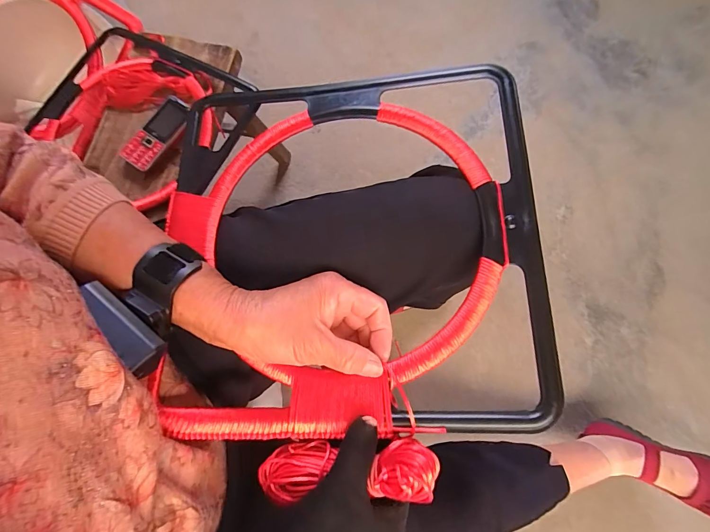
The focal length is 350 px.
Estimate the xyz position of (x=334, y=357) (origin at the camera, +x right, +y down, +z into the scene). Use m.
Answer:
(-0.015, 0.067, 0.258)

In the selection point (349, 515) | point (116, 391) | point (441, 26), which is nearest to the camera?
point (116, 391)

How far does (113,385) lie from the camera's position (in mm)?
207

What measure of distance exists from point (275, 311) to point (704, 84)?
4.168ft

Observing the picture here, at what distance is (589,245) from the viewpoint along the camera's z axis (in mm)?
839

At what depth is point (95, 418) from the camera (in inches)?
7.83

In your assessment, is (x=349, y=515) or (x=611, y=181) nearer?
(x=349, y=515)

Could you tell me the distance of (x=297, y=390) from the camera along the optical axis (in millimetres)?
281

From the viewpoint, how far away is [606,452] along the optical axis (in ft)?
2.044

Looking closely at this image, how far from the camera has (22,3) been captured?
668 mm

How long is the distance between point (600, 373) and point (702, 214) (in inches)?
17.93

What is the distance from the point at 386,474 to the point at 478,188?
0.237 meters

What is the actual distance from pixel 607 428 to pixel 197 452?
0.767 metres

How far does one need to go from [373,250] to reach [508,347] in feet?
2.141

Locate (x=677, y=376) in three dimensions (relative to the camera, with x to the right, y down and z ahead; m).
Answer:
(0.696, 0.240, 0.763)

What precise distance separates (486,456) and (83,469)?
1.722ft

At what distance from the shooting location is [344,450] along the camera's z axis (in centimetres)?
25.1

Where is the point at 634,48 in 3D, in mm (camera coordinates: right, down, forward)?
(750, -585, 949)

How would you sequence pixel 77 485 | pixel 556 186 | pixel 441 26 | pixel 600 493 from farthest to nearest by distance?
1. pixel 441 26
2. pixel 556 186
3. pixel 600 493
4. pixel 77 485

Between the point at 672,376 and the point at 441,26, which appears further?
the point at 441,26

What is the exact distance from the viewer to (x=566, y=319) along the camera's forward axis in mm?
798

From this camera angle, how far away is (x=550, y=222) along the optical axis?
85.3 centimetres

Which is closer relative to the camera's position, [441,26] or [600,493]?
[600,493]
